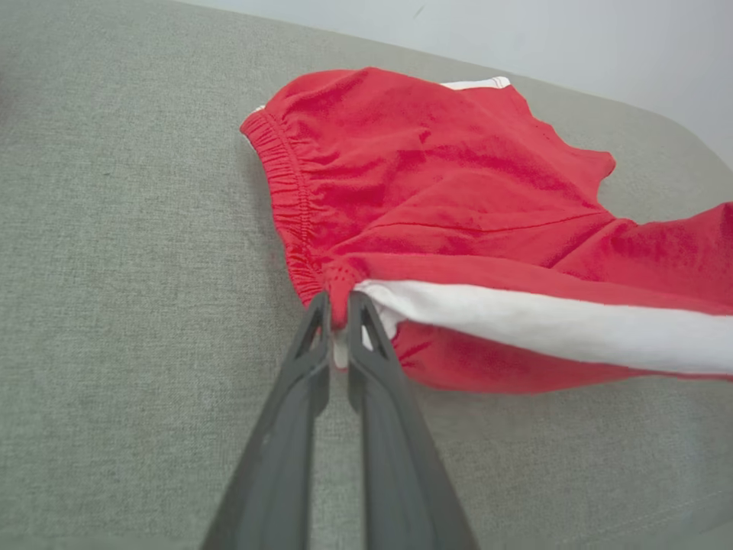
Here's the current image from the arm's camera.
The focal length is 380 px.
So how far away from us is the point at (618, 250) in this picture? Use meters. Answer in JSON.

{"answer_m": 0.251}

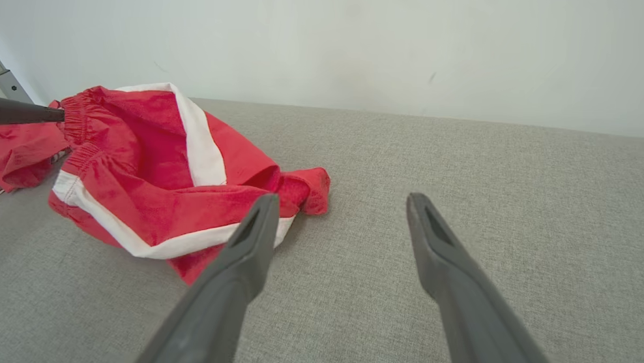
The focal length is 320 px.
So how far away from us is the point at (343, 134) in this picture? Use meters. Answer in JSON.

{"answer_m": 0.371}

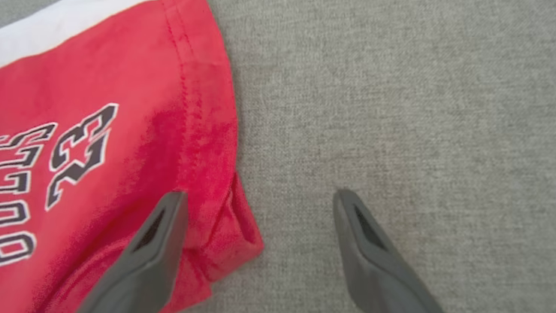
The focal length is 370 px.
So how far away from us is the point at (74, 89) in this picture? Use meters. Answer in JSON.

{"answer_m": 0.132}

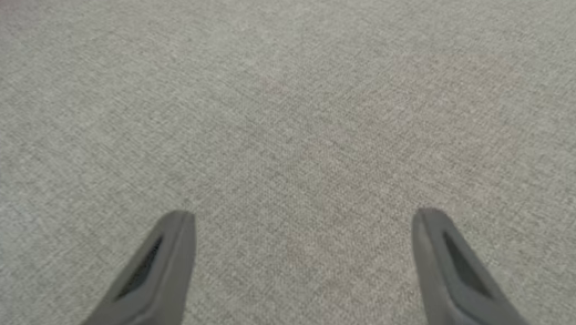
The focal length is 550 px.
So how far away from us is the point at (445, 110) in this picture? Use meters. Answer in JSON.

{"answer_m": 0.187}

